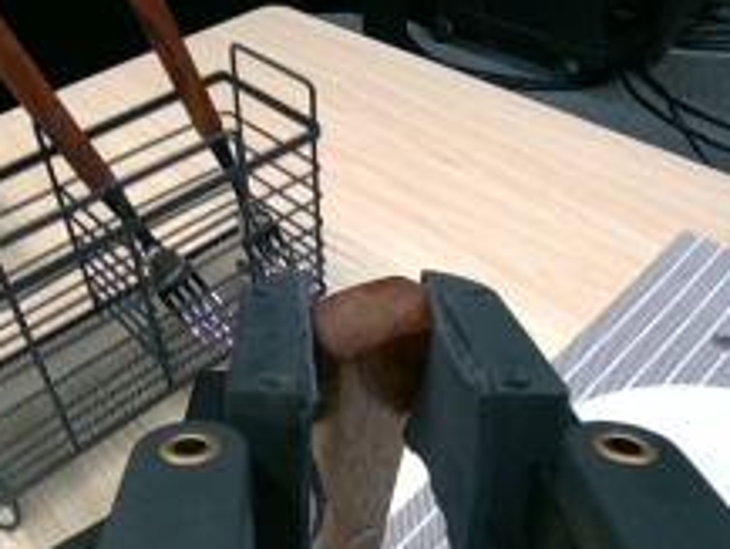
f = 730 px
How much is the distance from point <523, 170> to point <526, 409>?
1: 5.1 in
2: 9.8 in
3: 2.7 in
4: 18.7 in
4
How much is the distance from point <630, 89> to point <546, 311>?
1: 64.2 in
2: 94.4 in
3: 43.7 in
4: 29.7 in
1
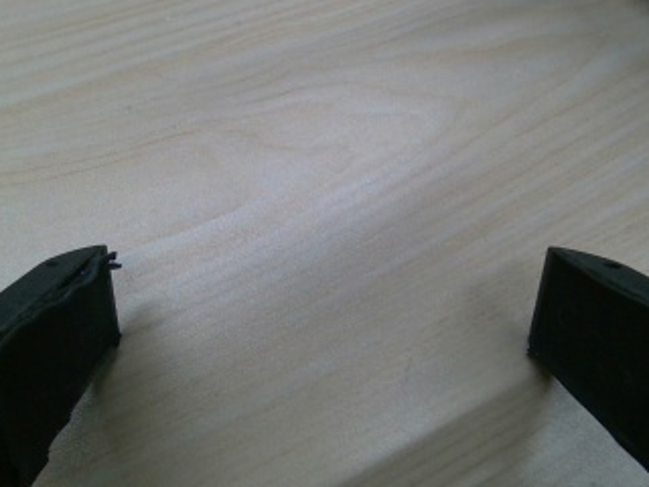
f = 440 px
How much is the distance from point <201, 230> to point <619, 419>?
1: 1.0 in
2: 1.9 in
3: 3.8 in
3
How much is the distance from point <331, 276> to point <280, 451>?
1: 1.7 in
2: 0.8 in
1
